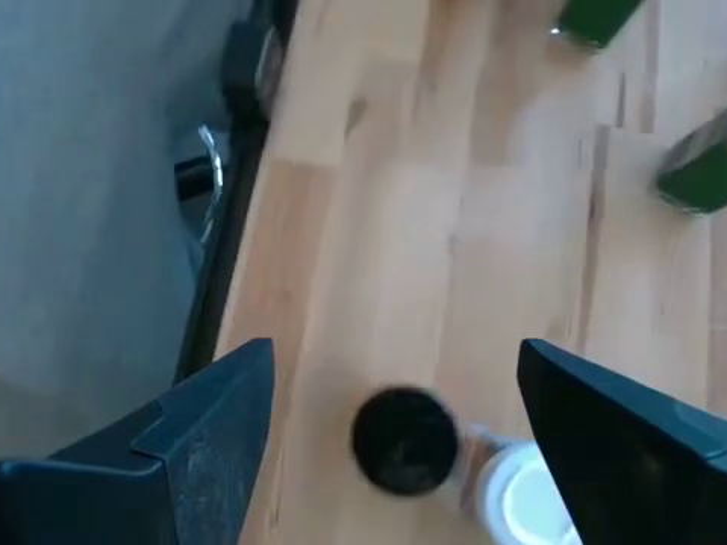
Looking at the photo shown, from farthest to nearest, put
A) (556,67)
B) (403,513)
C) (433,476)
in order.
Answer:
1. (556,67)
2. (403,513)
3. (433,476)

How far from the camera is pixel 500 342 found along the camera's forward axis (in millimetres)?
319

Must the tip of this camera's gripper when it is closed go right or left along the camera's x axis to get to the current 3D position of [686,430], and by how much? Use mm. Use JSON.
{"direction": "right", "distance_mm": 35}

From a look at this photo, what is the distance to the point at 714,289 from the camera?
1.101 ft

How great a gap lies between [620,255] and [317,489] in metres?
0.252

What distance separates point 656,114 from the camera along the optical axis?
1.189 feet

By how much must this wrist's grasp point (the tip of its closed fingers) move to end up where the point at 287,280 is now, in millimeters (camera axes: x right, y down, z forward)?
(-58, -14, 211)

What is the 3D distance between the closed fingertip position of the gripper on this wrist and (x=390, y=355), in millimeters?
207

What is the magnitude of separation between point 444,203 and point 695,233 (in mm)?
177

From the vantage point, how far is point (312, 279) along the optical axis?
1.054ft

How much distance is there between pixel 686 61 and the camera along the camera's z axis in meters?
0.374

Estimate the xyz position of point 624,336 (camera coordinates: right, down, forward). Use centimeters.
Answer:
(17.2, 4.2, 32.5)

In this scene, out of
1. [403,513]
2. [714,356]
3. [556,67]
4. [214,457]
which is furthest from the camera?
[556,67]

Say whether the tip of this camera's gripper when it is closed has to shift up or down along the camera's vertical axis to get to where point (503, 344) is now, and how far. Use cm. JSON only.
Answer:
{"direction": "down", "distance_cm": 2.8}

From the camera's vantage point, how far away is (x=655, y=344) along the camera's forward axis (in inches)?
12.79

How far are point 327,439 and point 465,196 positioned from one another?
18.5 cm

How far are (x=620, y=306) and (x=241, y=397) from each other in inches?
12.29

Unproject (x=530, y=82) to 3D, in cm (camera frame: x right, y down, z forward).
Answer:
(12.3, -14.0, 36.2)

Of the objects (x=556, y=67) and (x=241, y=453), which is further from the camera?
(x=556, y=67)

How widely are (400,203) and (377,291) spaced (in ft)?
0.207

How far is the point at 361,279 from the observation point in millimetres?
323

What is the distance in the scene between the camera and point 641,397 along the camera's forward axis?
0.249 ft

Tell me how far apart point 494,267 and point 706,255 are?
0.491 feet

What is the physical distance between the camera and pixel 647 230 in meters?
0.342

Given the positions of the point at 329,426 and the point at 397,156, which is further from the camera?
the point at 397,156

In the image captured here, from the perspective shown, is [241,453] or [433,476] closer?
[241,453]

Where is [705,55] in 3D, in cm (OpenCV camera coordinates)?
(26.0, -16.6, 37.6)
